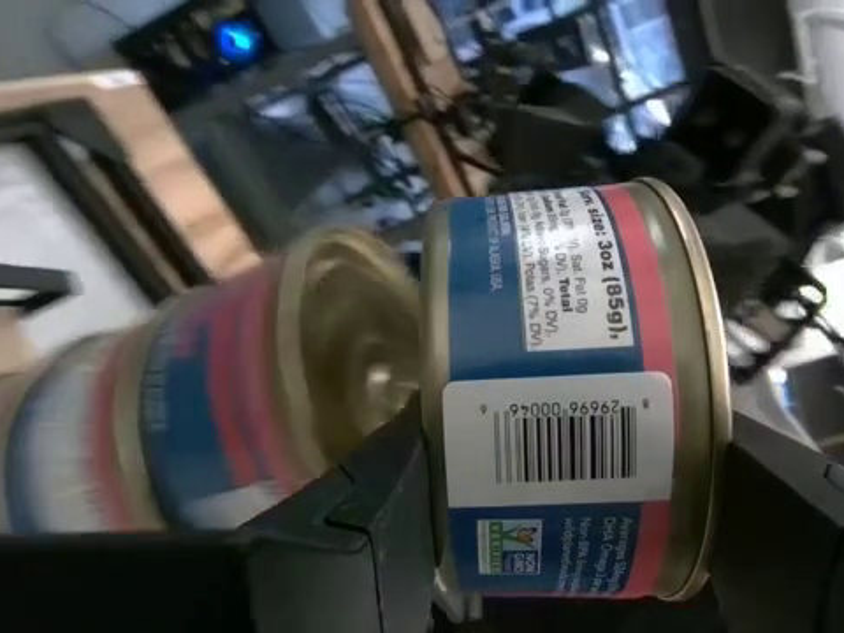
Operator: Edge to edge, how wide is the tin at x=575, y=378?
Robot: 4.4 centimetres
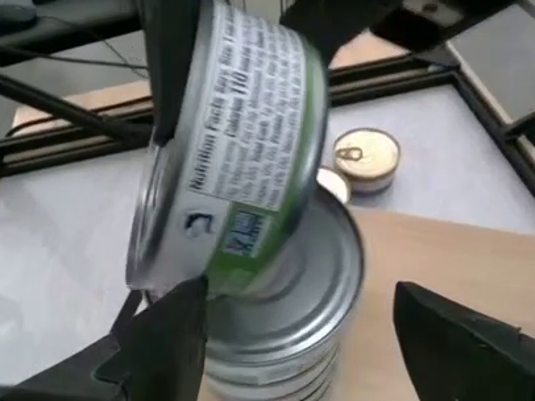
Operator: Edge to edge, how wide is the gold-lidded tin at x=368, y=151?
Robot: 7.9 centimetres
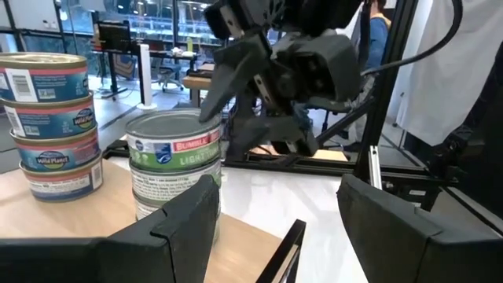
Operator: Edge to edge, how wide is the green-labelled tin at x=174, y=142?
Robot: 7.4 centimetres
